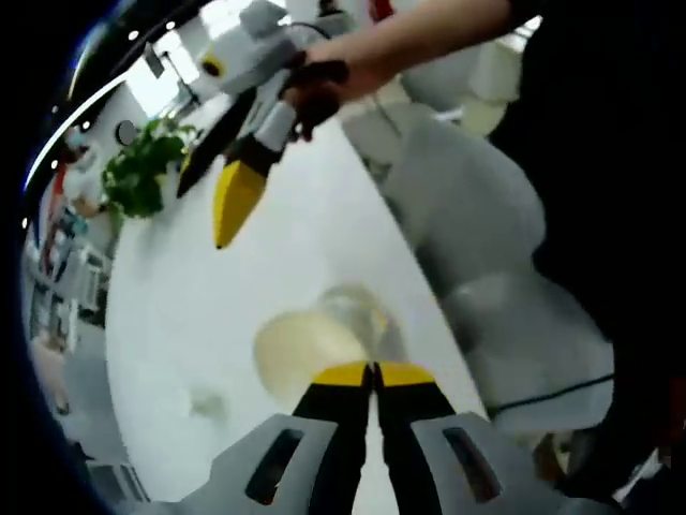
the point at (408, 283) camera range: 31.4 centimeters
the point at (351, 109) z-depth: 112.4 centimeters
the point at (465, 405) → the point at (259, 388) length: 29.6 centimeters
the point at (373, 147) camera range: 94.1 centimeters
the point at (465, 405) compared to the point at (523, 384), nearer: The point at (523, 384)
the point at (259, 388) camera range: 28.3 centimeters
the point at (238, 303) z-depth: 34.7 centimeters
